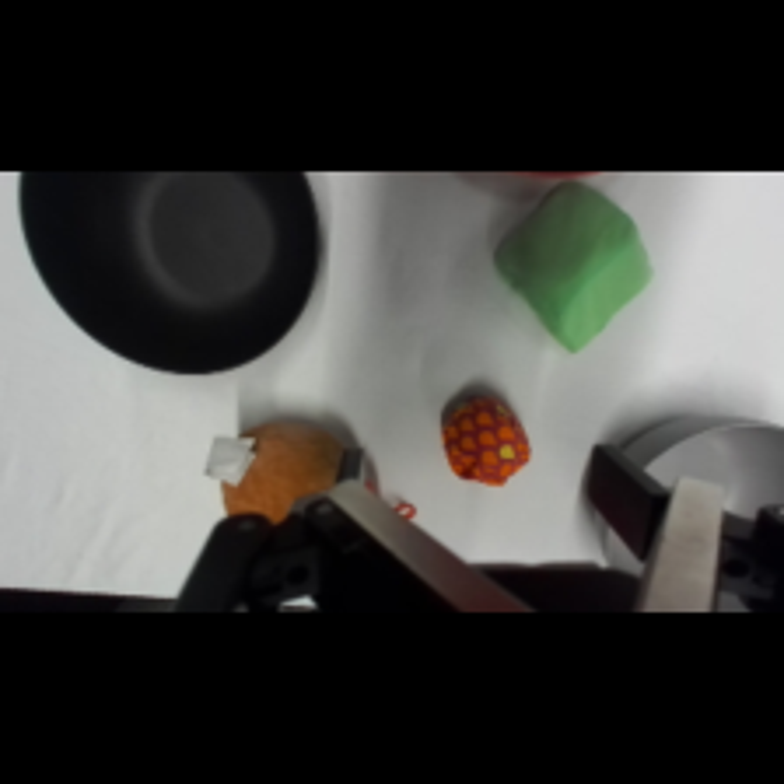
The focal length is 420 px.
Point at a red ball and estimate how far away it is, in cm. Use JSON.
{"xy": [484, 439], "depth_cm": 31.0}
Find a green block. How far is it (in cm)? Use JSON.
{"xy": [575, 264], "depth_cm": 28.3}
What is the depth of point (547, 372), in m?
0.349
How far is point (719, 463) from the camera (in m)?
0.371
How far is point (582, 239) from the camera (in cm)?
28.2
